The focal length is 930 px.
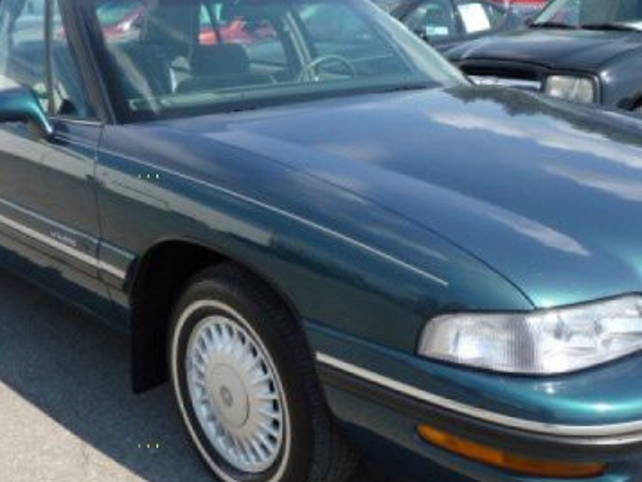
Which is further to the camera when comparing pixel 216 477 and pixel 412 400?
pixel 216 477

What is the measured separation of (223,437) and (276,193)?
2.81ft

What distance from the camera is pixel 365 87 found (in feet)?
11.8

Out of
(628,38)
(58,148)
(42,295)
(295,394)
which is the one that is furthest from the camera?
(628,38)

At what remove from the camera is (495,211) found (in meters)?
2.42

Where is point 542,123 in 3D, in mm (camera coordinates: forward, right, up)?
(3302, 793, 422)

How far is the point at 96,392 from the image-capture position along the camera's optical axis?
3.72 m

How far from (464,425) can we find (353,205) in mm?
655

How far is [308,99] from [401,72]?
555 millimetres

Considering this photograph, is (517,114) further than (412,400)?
Yes

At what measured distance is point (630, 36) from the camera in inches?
255

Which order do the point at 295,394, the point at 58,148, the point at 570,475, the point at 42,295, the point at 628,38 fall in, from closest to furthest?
the point at 570,475, the point at 295,394, the point at 58,148, the point at 42,295, the point at 628,38

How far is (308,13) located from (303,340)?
1.76 meters

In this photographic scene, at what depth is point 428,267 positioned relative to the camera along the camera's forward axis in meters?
2.22

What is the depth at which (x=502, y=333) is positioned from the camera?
2139mm

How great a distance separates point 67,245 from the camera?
341 centimetres

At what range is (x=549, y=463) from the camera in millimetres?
2110

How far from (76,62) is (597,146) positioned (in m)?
1.84

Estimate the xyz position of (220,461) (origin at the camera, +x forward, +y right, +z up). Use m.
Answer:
(2.96, -0.32, -0.70)

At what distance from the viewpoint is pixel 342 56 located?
375cm

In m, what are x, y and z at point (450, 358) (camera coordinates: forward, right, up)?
(2.17, 0.30, -0.28)

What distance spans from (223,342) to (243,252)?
1.15 ft

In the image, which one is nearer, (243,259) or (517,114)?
(243,259)
